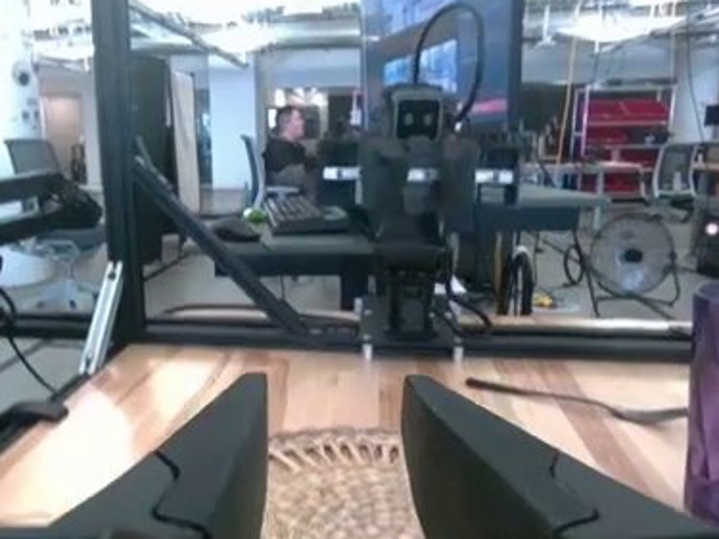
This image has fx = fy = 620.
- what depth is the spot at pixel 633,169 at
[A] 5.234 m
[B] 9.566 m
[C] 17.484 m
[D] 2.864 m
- [A] 5.234 m
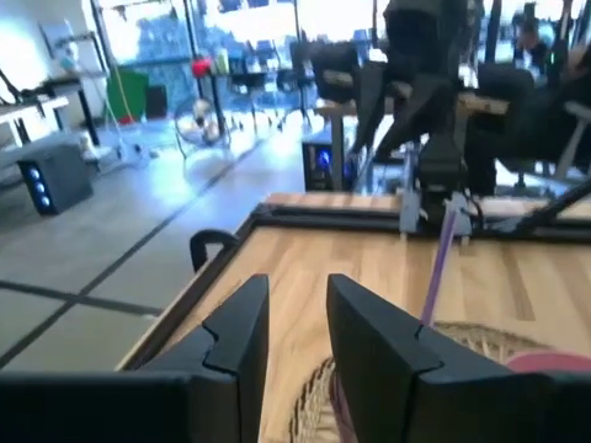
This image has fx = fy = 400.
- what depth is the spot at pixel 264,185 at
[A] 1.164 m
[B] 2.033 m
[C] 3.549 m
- [C] 3.549 m
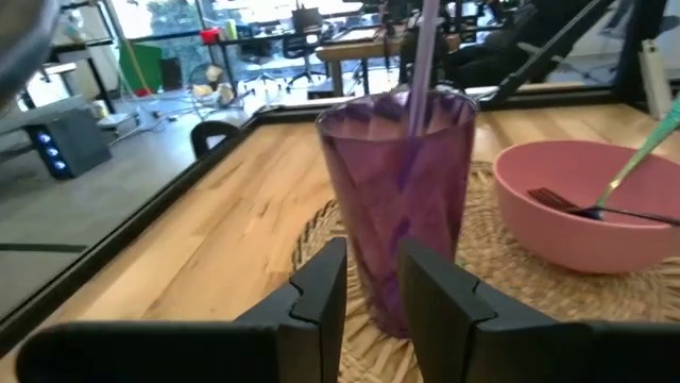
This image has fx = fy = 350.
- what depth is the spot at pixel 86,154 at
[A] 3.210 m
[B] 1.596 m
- [A] 3.210 m
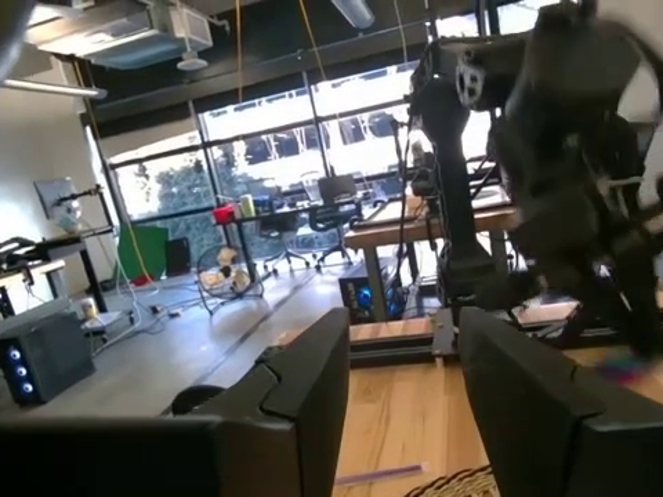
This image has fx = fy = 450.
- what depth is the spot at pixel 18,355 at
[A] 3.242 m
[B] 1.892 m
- [A] 3.242 m
